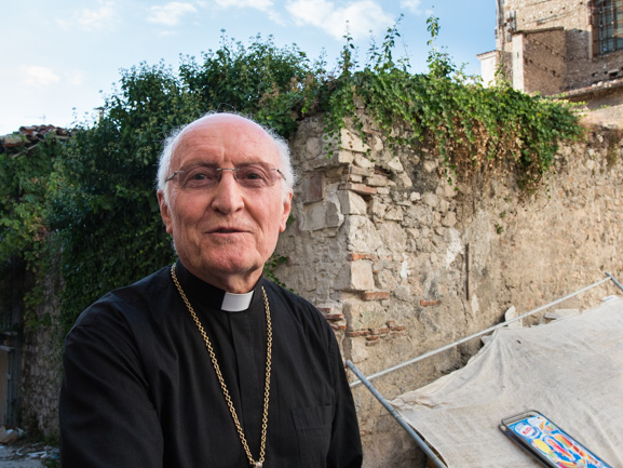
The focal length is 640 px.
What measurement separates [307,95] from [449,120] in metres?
1.31

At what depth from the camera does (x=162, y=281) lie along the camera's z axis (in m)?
1.46

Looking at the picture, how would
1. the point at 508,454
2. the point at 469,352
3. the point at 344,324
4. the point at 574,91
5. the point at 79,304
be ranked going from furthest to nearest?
1. the point at 574,91
2. the point at 79,304
3. the point at 469,352
4. the point at 344,324
5. the point at 508,454

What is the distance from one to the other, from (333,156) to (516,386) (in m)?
2.25

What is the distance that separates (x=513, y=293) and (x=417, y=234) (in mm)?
1470

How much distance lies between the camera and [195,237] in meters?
1.43

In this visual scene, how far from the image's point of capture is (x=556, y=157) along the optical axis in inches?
274

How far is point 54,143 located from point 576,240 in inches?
312

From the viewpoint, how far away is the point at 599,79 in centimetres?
2664

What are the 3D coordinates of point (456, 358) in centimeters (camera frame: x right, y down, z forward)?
(132, 114, 569)

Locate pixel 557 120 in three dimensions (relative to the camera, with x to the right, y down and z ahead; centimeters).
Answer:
(262, -119, 678)

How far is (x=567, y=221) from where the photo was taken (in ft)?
23.1

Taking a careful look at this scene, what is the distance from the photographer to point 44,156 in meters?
10.5

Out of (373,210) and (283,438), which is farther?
(373,210)

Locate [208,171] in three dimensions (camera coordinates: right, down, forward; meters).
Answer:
(-0.23, -0.14, 1.45)

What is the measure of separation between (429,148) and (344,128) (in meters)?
0.95

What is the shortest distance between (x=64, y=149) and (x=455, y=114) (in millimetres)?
5027

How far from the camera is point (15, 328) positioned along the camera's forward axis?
1066 centimetres

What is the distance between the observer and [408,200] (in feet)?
17.8

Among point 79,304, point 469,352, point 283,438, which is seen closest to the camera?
point 283,438

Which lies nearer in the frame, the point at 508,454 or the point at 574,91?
the point at 508,454

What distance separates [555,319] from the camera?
6.00 meters
